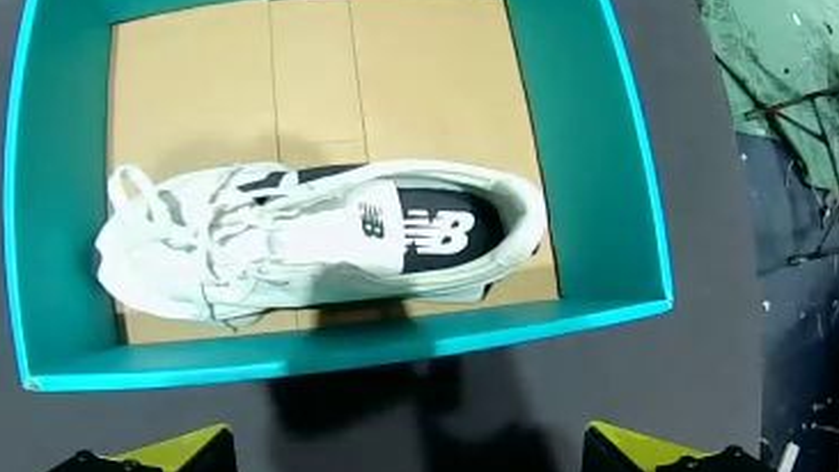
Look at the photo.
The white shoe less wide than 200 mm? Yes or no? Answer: yes
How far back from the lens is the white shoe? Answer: 262 mm
